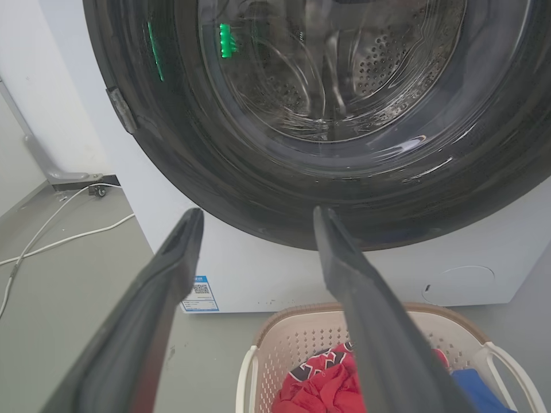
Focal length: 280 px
Q: Estimate the distance between the camera and the washing machine door located at <219, 166>.
A: Around 31.9 cm.
Q: For this image, determine the depth of the spot at pixel <477, 231>.
A: Around 40.7 cm.
Q: Could you check if the spot at pixel <86, 298> is closer to the camera than 50 cm? (Y/N)
A: N.
